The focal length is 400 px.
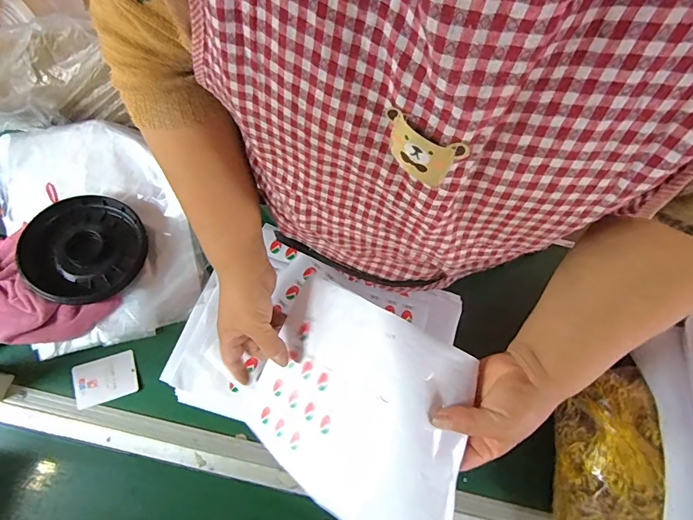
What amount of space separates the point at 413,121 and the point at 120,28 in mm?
229

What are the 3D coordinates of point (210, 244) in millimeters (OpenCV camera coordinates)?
(-129, -14, 365)

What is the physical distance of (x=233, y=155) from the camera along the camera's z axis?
0.360 metres

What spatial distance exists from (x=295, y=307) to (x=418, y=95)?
28.5 centimetres

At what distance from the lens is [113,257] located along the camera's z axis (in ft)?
1.553

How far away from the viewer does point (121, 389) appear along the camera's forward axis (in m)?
0.442

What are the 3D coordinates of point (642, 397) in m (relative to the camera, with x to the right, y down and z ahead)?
(0.295, 0.138, 0.433)

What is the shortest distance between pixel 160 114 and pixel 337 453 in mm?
340

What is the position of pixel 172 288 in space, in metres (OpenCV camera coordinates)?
(-0.220, 0.036, 0.481)

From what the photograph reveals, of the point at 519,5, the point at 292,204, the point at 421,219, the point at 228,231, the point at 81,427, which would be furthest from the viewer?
the point at 81,427

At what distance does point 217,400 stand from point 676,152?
444mm

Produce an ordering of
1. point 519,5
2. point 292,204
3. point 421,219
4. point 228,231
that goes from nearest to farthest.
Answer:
point 519,5 < point 421,219 < point 292,204 < point 228,231

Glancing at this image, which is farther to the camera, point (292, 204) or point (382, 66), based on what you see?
point (292, 204)

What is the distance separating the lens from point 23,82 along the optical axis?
1.714 ft

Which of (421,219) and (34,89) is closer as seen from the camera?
(421,219)

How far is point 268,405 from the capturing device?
1.385 feet

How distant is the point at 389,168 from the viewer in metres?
0.249

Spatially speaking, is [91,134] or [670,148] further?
[91,134]

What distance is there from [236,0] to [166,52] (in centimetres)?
12.2

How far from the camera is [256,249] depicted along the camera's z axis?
0.388 meters

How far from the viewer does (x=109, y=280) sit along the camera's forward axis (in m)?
0.463

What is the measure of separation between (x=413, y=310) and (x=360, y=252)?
0.164m

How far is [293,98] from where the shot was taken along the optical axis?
22.6cm
